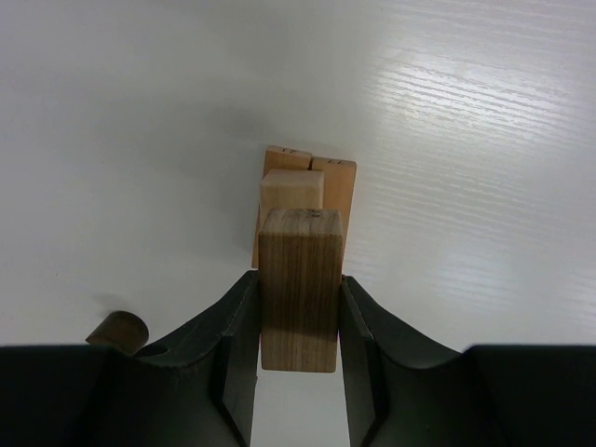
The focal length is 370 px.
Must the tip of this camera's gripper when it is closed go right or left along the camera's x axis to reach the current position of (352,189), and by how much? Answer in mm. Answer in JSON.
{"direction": "right", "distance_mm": 29}

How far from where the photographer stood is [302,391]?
0.283 meters

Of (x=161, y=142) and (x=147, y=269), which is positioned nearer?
(x=161, y=142)

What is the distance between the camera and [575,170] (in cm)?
19.6

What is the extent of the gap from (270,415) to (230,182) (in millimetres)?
197

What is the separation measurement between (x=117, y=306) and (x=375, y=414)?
25.2 centimetres

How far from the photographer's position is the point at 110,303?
26.9 cm

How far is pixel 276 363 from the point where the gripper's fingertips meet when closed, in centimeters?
3.3

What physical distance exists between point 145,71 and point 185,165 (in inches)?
2.16

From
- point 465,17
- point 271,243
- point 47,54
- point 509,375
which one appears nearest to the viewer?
point 509,375

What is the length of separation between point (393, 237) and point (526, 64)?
11.2 cm

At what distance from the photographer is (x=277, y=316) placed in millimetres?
134

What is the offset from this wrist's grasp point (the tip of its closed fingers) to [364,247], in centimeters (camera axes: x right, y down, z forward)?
(4.0, -1.0, 7.9)

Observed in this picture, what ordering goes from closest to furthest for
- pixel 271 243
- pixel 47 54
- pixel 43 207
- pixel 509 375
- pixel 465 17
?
1. pixel 509 375
2. pixel 271 243
3. pixel 465 17
4. pixel 47 54
5. pixel 43 207

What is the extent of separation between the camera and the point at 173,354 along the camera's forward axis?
0.223ft

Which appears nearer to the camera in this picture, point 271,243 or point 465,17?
point 271,243

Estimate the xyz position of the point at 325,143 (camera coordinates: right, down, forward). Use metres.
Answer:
(0.012, -0.047, 0.205)

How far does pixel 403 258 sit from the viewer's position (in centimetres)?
22.8

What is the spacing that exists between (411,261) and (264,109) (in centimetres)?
12.6

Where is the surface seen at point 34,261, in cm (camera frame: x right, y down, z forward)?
(-19.4, 2.4, 26.1)

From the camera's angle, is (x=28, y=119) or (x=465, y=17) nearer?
(x=465, y=17)

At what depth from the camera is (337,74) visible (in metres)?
0.190

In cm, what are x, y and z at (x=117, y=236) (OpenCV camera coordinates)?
(-12.5, 0.5, 24.5)

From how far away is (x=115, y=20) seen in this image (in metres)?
0.191

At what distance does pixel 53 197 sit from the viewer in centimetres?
23.9

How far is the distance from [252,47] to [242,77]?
1.6cm

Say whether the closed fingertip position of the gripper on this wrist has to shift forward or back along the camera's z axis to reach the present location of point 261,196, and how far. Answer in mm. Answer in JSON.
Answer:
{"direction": "forward", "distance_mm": 29}
